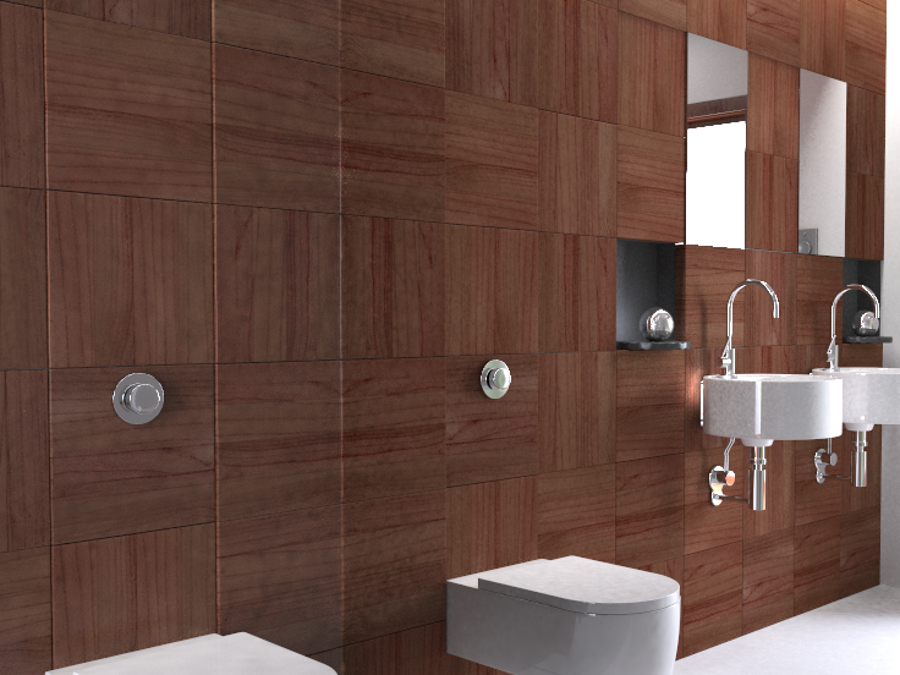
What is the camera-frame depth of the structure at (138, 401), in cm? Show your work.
Edges: (137, 372), (137, 424)
Physical size across the line of sight ~ 9.7 cm
Size in pixels = 424 - 372 = 52 px
Focal length ~ 1080 px
Depth = focal length * physical size / size in pixels = 1080 * 9.7 / 52 = 201.5 cm
